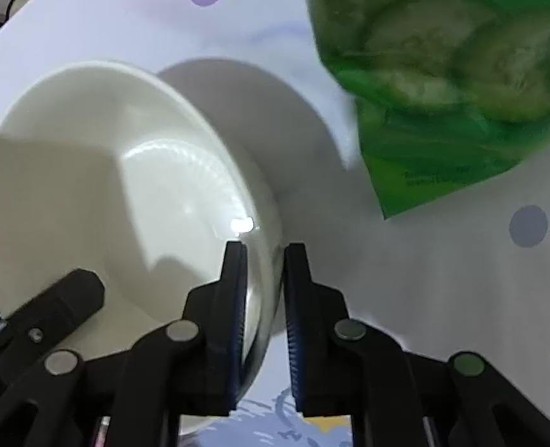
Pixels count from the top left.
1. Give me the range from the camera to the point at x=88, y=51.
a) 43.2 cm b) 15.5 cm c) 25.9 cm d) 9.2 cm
b
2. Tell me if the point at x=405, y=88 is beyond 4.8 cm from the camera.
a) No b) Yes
b
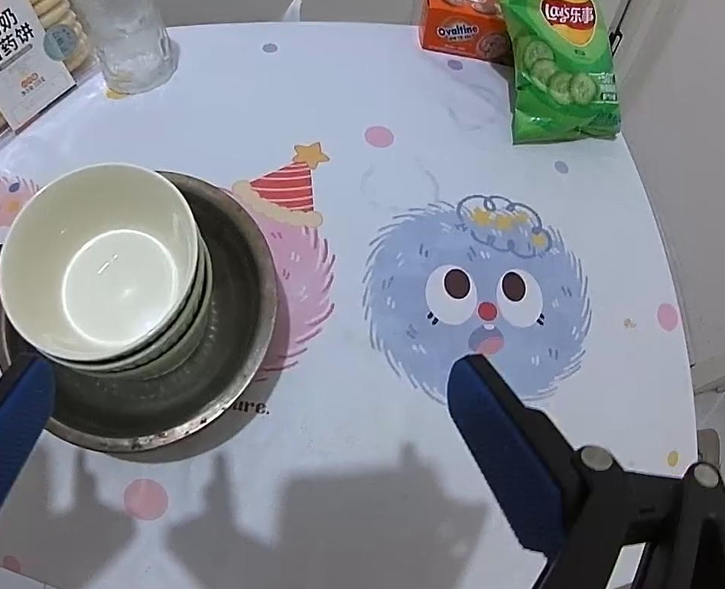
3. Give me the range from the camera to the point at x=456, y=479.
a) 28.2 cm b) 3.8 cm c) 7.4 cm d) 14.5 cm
a
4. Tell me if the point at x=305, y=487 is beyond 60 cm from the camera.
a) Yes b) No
b
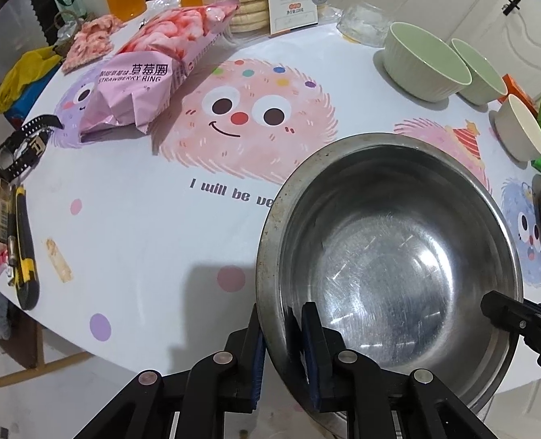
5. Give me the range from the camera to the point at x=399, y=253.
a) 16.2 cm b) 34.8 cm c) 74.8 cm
a
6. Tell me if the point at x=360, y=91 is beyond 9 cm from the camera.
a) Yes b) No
a
